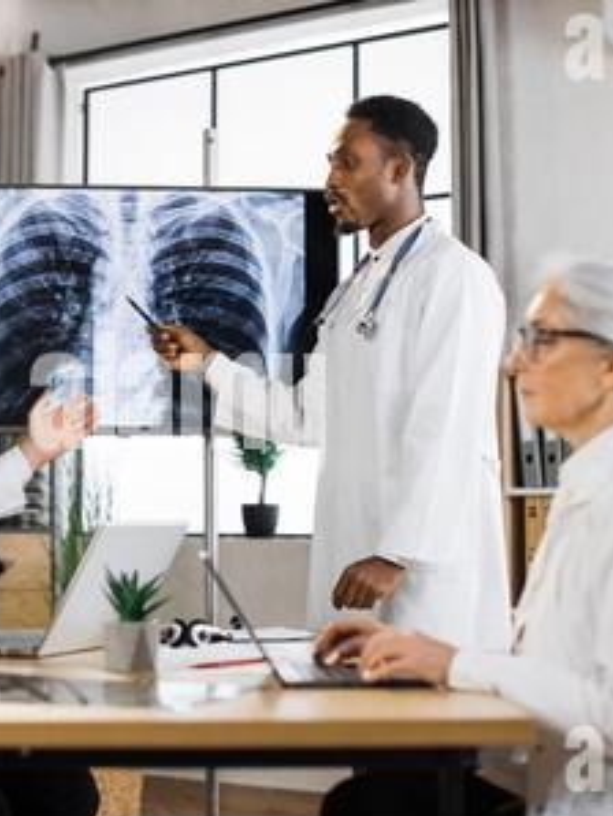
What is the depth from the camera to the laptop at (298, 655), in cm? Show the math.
Opposite edges: (201, 554), (421, 687)
Actual size across the line of sight: about 31.7 cm
Size in the image = sqrt((421 - 201)^2 + (687 - 554)^2) = 257 px
Focal length: about 1530 px
Distance = focal length * actual size / size in the image = 1530 * 31.7 / 257 = 188.7 cm
